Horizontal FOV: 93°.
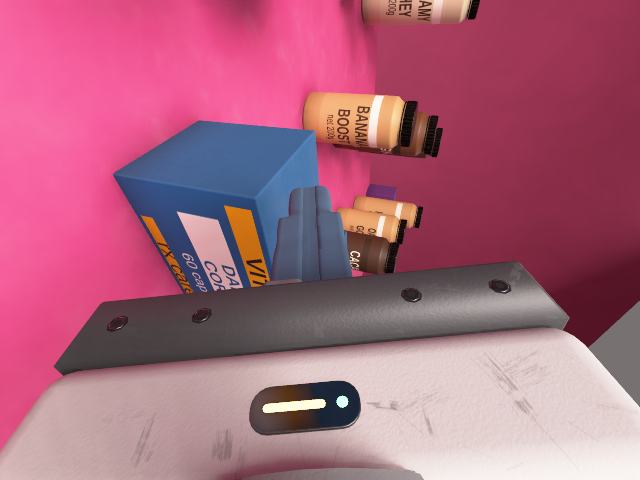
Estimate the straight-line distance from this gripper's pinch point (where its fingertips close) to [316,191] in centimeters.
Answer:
1.4

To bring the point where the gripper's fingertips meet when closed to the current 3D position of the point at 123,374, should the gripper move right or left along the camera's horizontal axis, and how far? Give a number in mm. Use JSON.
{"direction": "left", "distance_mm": 35}

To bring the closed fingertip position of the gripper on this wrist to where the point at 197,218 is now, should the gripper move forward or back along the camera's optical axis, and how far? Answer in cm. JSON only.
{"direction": "forward", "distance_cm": 9.1}

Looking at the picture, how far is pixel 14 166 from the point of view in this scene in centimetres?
19.4

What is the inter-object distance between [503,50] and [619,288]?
1.855 metres

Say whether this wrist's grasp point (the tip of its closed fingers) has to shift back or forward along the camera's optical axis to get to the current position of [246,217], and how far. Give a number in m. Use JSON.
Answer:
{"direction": "forward", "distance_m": 0.068}

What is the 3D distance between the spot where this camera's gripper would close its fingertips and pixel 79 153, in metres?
0.195

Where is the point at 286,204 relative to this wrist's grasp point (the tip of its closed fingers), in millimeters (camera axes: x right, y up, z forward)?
(-24, 11, 101)

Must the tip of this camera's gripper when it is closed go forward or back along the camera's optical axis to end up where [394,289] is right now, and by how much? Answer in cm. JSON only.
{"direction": "back", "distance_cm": 8.9}

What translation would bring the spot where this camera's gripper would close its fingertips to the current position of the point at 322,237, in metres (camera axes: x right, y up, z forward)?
(0.006, -0.019, -0.046)

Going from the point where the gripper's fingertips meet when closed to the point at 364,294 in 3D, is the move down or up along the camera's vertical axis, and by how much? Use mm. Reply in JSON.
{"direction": "down", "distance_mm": 33}

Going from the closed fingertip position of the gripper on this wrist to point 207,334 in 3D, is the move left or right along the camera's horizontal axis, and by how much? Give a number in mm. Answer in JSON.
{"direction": "left", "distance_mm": 21}

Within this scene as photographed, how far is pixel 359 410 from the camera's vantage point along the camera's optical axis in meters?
0.050

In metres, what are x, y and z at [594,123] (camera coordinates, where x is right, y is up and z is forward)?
(1.417, 0.601, 1.555)

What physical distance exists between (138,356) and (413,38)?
76.41 inches

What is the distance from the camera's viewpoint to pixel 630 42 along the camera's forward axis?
132.5 centimetres

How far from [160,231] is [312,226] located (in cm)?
22.1

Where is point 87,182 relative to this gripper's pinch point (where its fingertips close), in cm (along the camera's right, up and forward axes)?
(-17.9, 2.6, 7.5)

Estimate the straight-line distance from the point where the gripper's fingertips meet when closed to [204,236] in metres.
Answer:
0.144

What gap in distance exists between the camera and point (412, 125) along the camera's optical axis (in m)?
0.529
